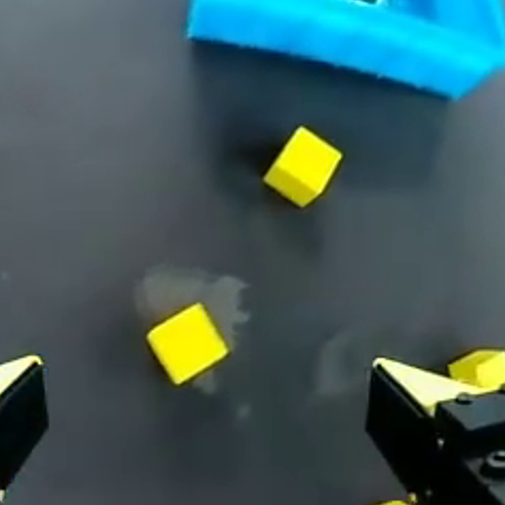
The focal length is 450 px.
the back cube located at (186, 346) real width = 3.5 centimetres
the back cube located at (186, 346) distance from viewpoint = 21.8 centimetres
